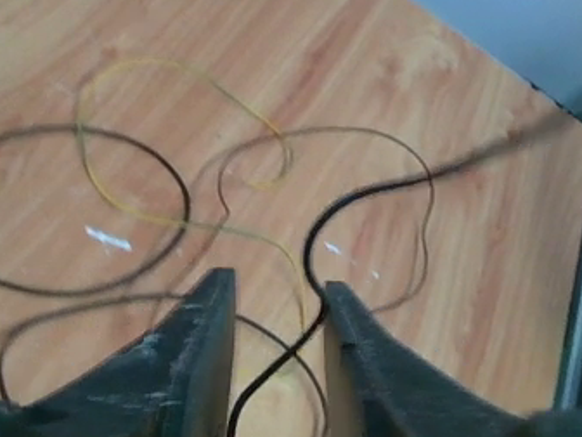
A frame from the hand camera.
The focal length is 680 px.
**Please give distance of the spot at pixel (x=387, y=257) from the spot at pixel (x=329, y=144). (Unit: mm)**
90 millimeters

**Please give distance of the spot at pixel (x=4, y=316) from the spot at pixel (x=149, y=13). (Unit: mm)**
240 millimeters

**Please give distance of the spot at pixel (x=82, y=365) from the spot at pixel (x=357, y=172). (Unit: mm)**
234 millimeters

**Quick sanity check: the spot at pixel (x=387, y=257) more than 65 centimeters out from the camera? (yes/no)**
No

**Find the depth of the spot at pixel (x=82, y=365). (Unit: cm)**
33.2 centimeters

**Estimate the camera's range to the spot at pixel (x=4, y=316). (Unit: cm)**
32.7 centimeters

